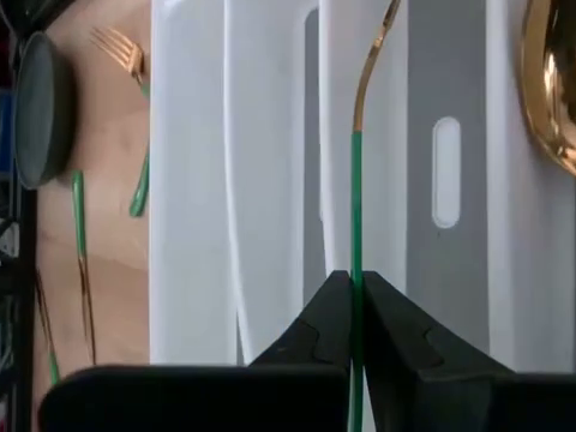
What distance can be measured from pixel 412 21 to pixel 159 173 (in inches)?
5.91

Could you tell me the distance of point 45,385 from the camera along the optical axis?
0.574 m

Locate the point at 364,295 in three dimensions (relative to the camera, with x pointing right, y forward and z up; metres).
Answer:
(0.018, 0.089, -0.018)

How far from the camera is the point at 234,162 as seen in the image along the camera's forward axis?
186mm

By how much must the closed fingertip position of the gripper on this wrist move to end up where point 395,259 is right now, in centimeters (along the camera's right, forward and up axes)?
(2.6, 5.4, 0.1)

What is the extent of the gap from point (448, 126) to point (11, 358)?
0.683m

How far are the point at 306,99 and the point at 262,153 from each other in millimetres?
37

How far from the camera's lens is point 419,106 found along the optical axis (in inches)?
6.12

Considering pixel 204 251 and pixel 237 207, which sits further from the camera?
pixel 204 251

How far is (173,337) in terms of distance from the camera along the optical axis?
8.87 inches

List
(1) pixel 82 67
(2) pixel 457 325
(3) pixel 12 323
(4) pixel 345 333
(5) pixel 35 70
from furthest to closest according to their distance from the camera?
(3) pixel 12 323, (5) pixel 35 70, (1) pixel 82 67, (2) pixel 457 325, (4) pixel 345 333

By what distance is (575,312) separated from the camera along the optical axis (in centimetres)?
11.1

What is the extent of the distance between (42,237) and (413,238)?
1.964ft

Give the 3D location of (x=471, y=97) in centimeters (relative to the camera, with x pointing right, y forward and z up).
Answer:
(6.8, 14.0, 4.4)

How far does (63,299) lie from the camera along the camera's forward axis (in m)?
0.521

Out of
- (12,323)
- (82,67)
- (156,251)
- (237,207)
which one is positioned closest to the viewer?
(237,207)

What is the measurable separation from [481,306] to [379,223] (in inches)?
2.07

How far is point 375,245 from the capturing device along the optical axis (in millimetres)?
168

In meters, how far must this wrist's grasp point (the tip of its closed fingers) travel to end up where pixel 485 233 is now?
0.059

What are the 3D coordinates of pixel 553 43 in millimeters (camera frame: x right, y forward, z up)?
(65, 90, 42)

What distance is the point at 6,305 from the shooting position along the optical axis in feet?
1.931

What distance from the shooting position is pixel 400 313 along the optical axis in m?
0.077

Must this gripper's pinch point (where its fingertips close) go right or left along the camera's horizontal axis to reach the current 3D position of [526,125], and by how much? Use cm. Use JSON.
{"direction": "right", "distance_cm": 4.6}

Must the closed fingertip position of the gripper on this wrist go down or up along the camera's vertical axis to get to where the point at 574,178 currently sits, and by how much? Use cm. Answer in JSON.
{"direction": "up", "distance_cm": 3.0}

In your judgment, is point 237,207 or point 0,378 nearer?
point 237,207

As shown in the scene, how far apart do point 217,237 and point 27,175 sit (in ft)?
1.438
